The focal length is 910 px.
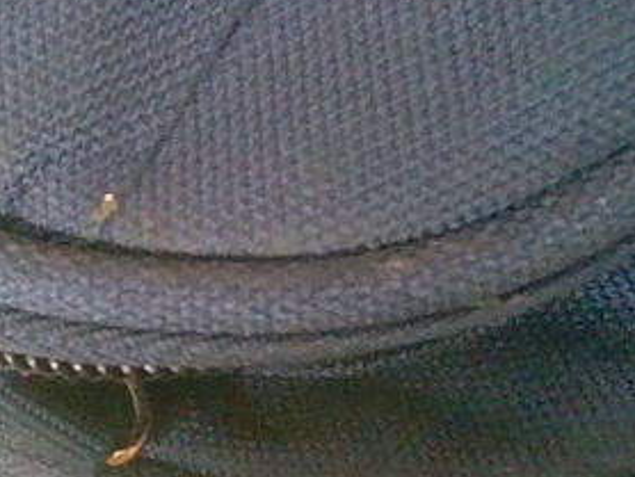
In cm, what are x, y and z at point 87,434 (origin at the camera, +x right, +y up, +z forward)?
(-1.9, -1.6, 7.3)

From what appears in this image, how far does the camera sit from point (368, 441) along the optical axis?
75 millimetres

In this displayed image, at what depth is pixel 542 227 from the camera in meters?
0.065

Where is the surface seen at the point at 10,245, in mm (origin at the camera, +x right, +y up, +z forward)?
(-22, 0, 64)

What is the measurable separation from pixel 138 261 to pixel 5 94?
16 mm

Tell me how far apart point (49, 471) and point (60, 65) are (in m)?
0.034

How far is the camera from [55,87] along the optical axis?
64 mm

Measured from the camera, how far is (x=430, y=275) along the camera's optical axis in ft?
0.212

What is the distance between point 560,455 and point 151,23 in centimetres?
4.6

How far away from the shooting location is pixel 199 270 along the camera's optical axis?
6.4cm

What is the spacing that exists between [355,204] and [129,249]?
0.65 inches

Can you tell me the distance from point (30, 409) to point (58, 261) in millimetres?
16

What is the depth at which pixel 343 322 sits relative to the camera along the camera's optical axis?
0.212ft

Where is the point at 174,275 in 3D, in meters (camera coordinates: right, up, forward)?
(-0.010, -0.003, 0.064)

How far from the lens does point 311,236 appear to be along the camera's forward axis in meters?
0.064

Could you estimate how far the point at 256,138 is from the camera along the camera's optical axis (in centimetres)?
6.5

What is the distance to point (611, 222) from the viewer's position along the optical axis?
0.216 ft
